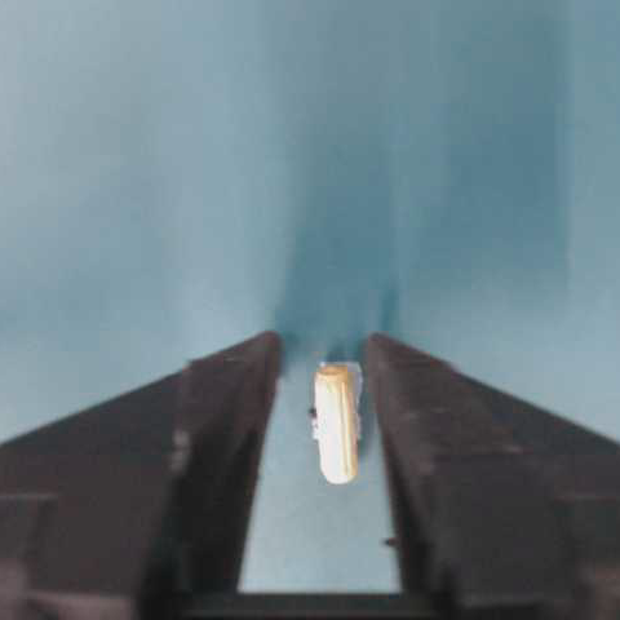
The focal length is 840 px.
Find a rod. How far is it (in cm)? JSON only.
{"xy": [336, 421], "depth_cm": 14.2}
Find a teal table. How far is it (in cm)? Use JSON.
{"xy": [554, 195], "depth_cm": 14.2}
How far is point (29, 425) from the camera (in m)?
0.15
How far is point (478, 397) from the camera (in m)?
0.11
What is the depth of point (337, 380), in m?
0.14
